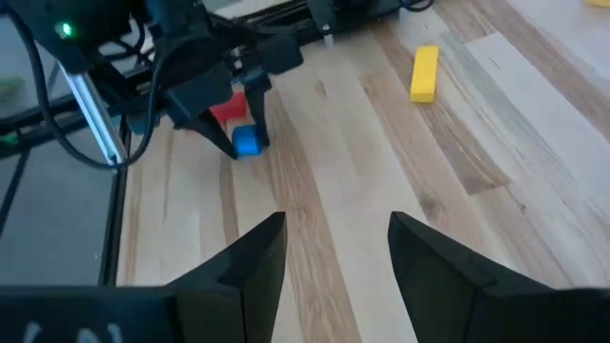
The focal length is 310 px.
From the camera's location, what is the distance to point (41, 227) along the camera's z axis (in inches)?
59.21

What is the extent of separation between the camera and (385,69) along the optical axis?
0.38m

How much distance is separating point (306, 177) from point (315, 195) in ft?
0.08

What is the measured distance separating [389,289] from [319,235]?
78mm

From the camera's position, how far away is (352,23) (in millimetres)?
411

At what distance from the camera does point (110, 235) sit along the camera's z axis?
0.36 metres

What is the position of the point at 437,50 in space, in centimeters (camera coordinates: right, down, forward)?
(14.6, -14.4, 35.6)

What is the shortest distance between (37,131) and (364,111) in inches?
19.73

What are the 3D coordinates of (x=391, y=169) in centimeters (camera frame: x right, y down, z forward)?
(8.1, -0.5, 31.3)

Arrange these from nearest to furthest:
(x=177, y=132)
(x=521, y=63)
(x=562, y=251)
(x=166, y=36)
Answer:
(x=562, y=251), (x=166, y=36), (x=521, y=63), (x=177, y=132)

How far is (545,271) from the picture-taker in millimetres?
238

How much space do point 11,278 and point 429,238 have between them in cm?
196.6

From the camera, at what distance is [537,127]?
0.973 feet

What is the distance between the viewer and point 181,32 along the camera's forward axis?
0.886ft

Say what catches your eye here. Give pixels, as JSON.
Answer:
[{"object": "red block", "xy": [227, 107]}]

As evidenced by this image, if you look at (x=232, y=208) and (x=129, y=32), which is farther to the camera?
(x=232, y=208)

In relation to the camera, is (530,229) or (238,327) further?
(530,229)

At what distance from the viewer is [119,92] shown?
434mm
